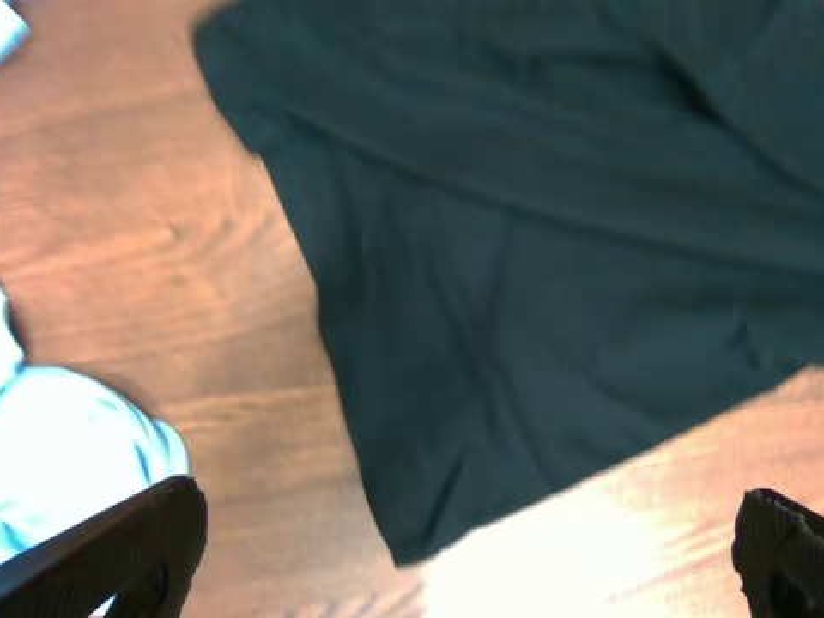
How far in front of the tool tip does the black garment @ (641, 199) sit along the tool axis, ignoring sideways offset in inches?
Roughly 12.8 in ahead of the tips.

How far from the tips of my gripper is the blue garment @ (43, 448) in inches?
Something like 15.3 in.

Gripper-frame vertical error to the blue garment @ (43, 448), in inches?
The TCP, moving up or down in the end effector's frame to center on the blue garment @ (43, 448), needs to go 6.6 in down.

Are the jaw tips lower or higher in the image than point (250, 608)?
In the image, the jaw tips appear higher than point (250, 608).

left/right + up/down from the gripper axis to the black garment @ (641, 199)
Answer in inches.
Move the gripper 4.7 in right and 1.3 in down.

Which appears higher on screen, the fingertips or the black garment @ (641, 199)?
The black garment @ (641, 199) is higher in the shot.

